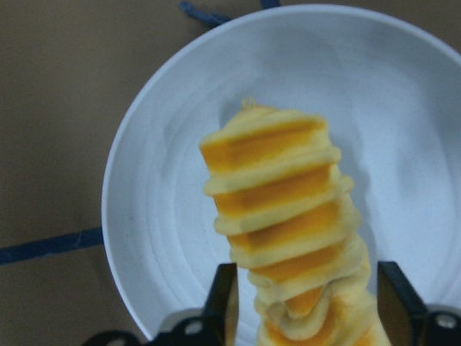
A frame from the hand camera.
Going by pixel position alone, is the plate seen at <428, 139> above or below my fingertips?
Above.
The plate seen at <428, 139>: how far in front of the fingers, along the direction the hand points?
0.052 m.
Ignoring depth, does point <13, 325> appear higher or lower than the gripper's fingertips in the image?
Lower.
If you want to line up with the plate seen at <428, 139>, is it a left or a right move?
Right.
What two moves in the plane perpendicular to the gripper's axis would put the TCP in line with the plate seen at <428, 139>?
0.066 m to the right, then 0.053 m up.
